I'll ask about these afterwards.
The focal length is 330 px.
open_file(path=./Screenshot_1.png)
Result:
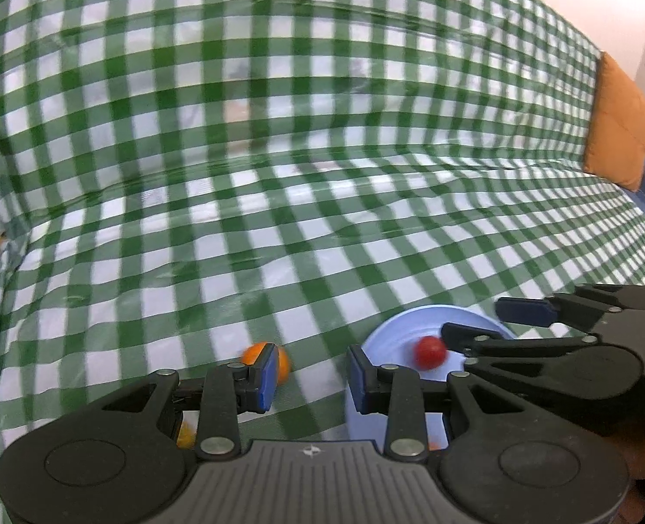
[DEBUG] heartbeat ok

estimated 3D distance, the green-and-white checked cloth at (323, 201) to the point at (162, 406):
14.5 inches
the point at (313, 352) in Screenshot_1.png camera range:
11.0 inches
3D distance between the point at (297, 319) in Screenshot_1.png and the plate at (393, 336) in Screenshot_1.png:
3.5 inches
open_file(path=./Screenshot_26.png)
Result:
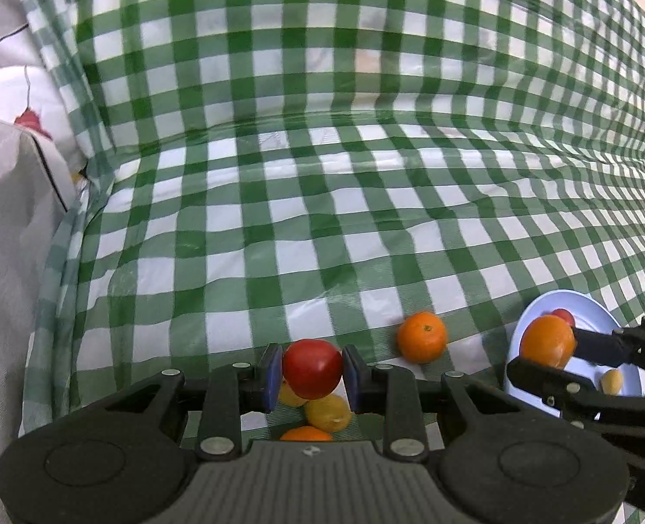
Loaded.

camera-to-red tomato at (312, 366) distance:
5.5 inches
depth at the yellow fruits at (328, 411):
7.4 inches
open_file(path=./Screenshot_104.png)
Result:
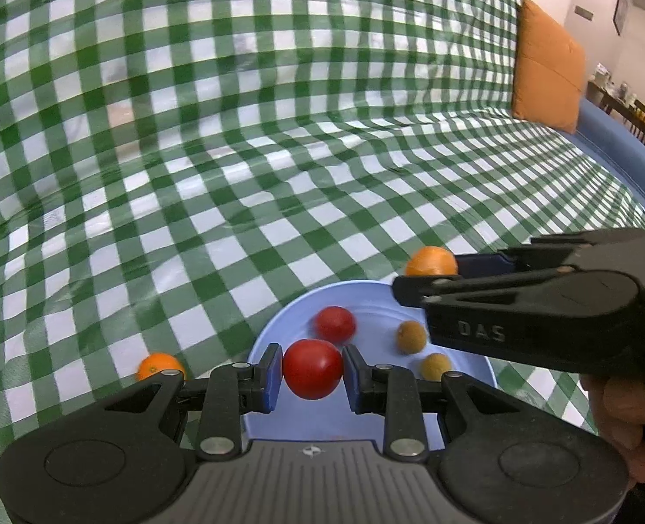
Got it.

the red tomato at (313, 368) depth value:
5.5 inches
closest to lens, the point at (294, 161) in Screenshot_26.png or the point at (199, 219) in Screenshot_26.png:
The point at (199, 219) in Screenshot_26.png
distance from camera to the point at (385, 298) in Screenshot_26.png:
10.4 inches
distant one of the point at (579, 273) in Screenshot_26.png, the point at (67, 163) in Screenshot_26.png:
The point at (579, 273) in Screenshot_26.png
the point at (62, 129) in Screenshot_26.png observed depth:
9.2 inches
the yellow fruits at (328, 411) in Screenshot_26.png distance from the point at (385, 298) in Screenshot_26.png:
4.3 inches
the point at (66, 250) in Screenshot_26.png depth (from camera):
9.4 inches
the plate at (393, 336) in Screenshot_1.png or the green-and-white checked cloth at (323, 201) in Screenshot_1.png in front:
The plate
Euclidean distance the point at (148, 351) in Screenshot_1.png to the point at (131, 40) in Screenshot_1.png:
14.0 inches
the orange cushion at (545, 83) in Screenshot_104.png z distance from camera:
29.8 inches
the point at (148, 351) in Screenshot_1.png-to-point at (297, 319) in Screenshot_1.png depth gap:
2.0 inches
